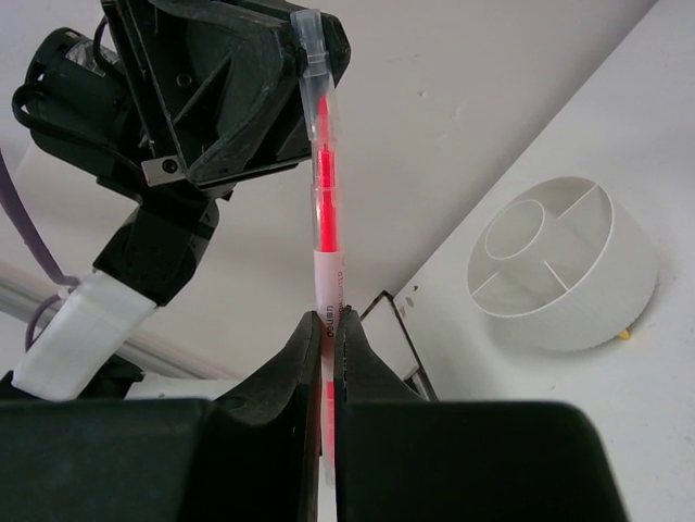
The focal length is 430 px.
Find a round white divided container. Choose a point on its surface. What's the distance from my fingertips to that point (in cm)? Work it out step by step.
Where the fingertips would meet: pixel (334, 319), depth ≈ 14.9 cm
Round white divided container: pixel (563, 263), depth ≈ 35.7 cm
Ahead = object depth - fingertip depth = 35.7 - 14.9 = 20.8 cm
Right of the fingertips ≈ 18.4 cm
Down from the fingertips ≈ -1.9 cm
Straight-line distance = sqrt(ahead^2 + right^2 + down^2) = sqrt(20.8^2 + 18.4^2 + (-1.9)^2) = 27.8 cm
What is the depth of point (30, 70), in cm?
22.4
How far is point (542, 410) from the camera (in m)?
0.033
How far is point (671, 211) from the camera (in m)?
0.392
